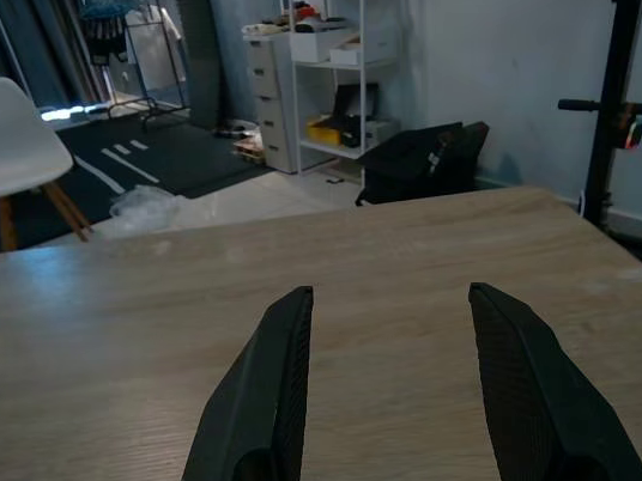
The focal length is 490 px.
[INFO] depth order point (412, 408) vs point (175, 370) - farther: point (175, 370)
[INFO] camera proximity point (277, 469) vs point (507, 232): point (277, 469)
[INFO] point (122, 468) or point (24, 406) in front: point (122, 468)
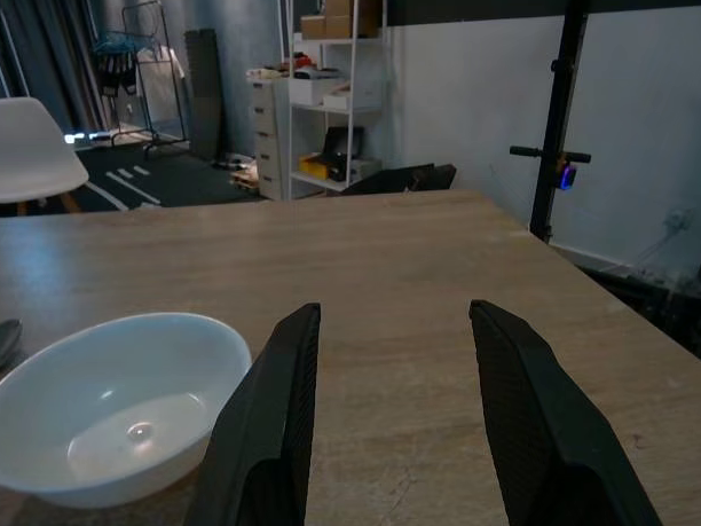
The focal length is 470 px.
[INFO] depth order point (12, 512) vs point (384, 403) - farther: point (384, 403)
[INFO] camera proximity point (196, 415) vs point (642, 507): point (642, 507)
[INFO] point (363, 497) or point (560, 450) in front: point (560, 450)
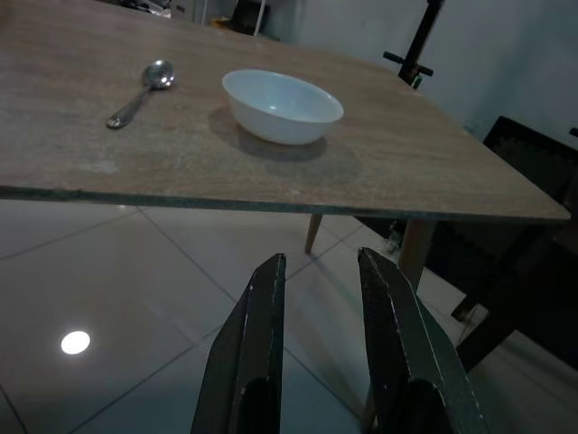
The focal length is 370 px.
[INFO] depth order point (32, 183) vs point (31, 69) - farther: point (31, 69)
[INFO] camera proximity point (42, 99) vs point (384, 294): point (384, 294)
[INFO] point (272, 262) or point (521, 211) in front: point (272, 262)
